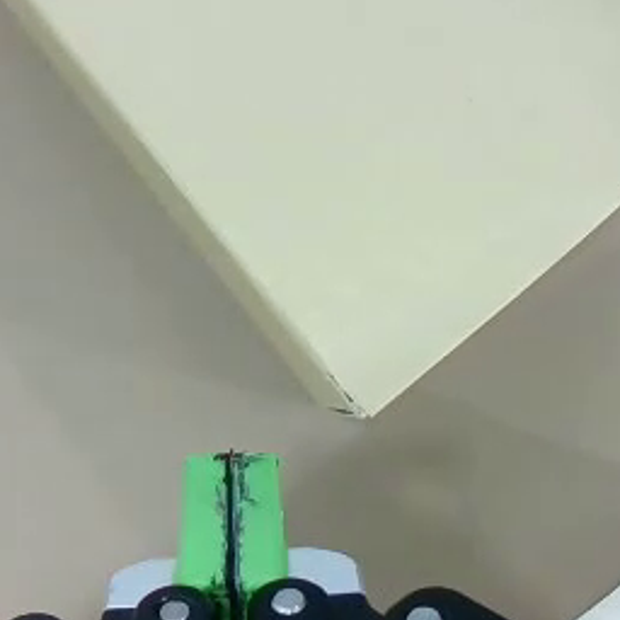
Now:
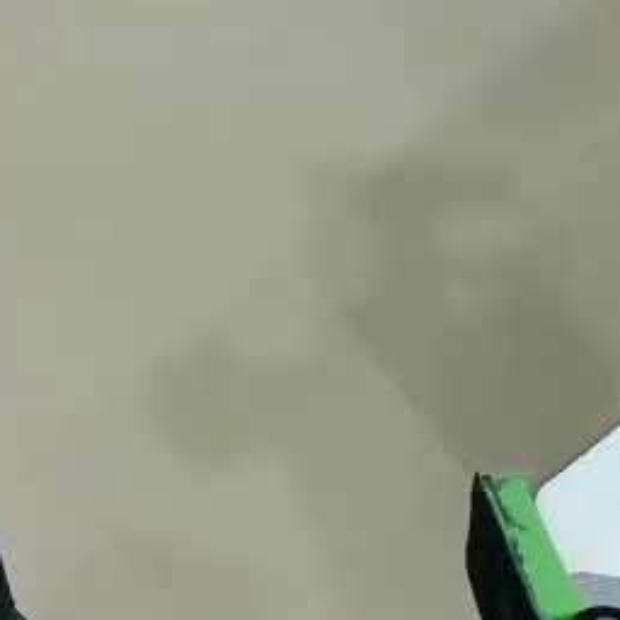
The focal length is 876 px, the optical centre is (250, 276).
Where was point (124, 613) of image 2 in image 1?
out of view
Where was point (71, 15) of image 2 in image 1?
out of view
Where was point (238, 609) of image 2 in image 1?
out of view
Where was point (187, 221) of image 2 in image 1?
out of view
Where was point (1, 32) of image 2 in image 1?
out of view
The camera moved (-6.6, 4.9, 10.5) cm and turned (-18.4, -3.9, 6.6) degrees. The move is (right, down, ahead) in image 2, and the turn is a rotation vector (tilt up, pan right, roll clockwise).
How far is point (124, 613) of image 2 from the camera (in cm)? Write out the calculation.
In image 1: out of view, so can't triangulate
Estimated depth ≈ 39.0 cm
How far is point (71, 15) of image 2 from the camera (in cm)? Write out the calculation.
In image 1: out of view, so can't triangulate
Estimated depth ≈ 33.5 cm
